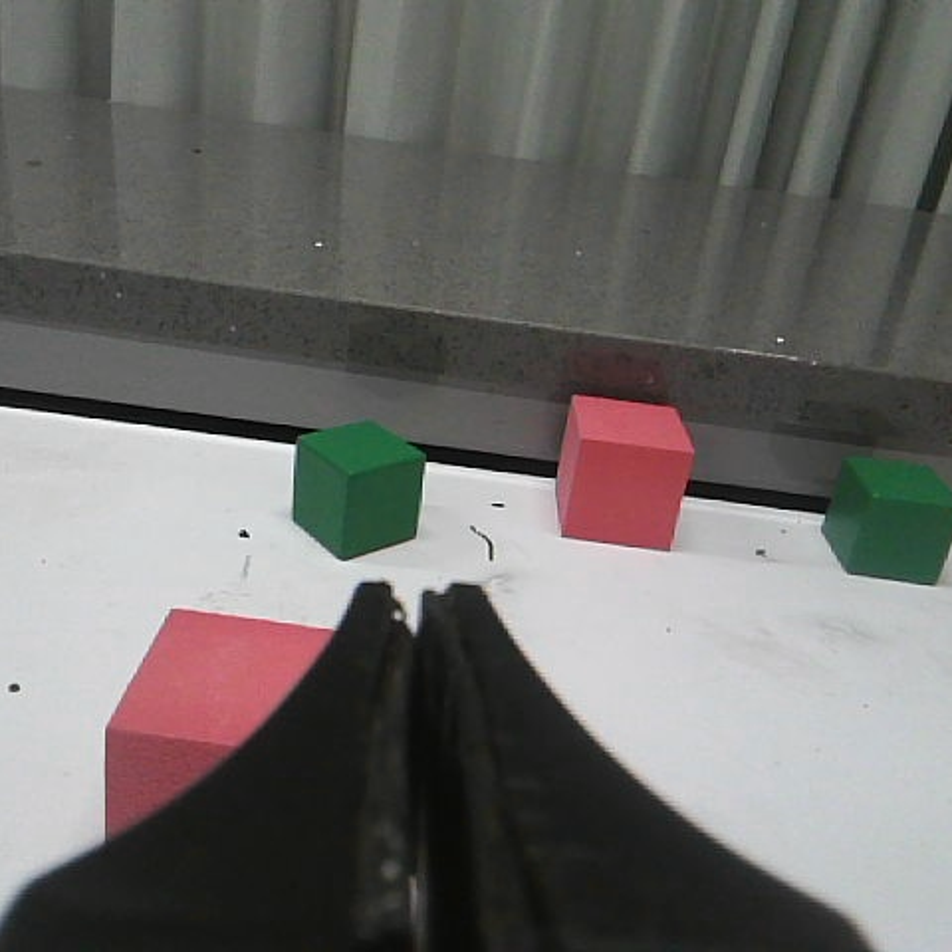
Question: Determine the physical width of the green cube at (359, 490). Use cm. Reply in plain English.
Answer: The green cube at (359, 490): about 6.5 cm.

Question: Q: distance between the pink cube at (201, 703) and the green cube at (359, 490)? Use cm. Reply in plain English.
Answer: Somewhere around 18.9 cm.

Question: Between the pink cube at (201, 703) and the green cube at (359, 490), which is nearer the lens? Reply in plain English.
Answer: That's the pink cube.

